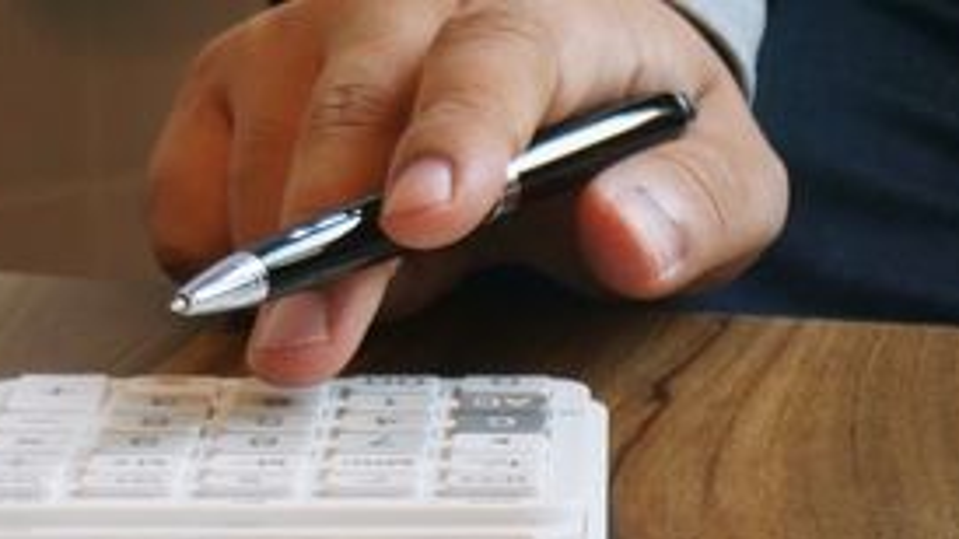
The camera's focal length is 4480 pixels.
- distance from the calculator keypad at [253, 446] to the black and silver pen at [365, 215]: 8 cm.
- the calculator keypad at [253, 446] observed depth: 83 cm.
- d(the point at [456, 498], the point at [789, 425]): 14 cm.
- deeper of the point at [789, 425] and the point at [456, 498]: The point at [789, 425].
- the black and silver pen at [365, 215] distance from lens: 89 cm.
